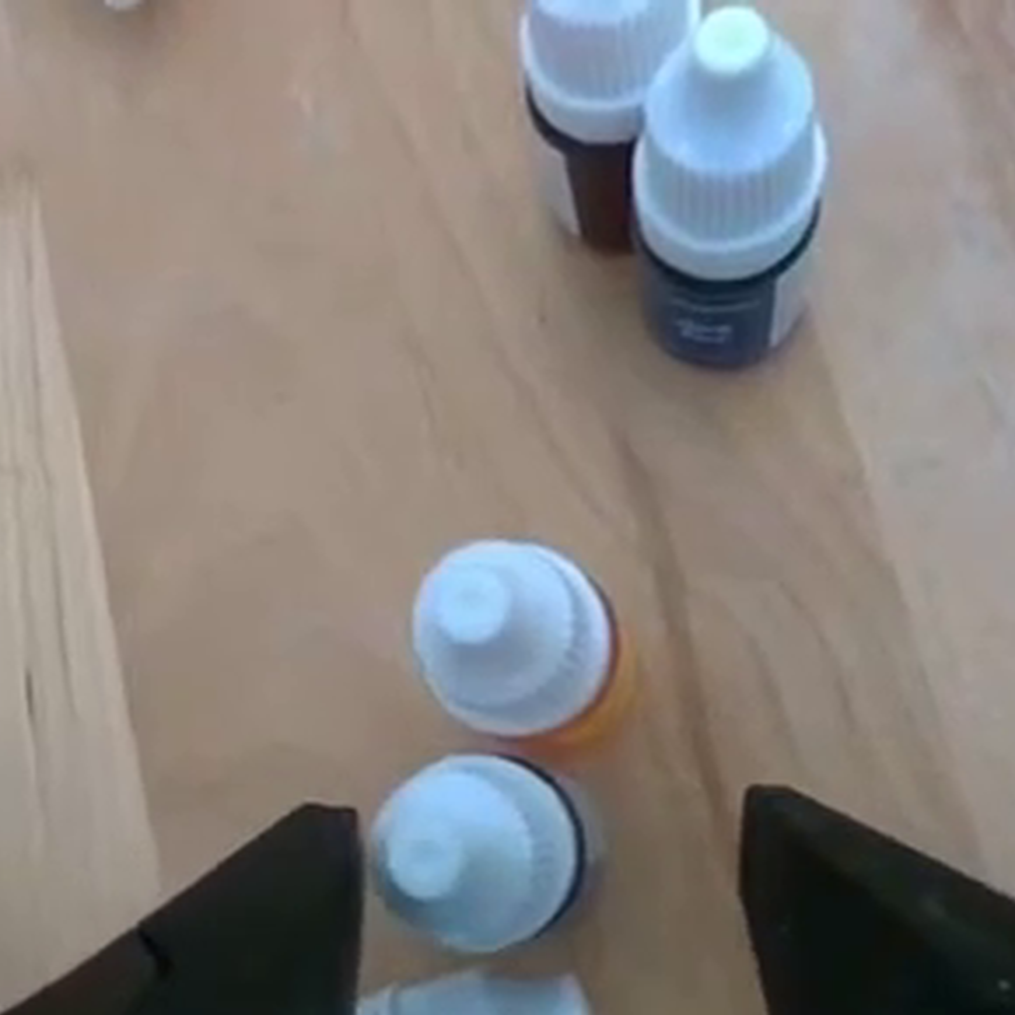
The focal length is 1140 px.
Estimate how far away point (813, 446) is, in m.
0.13
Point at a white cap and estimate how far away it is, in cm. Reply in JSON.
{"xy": [733, 155], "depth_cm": 9.6}
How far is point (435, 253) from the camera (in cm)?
14.4
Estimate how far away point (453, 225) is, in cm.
14.4
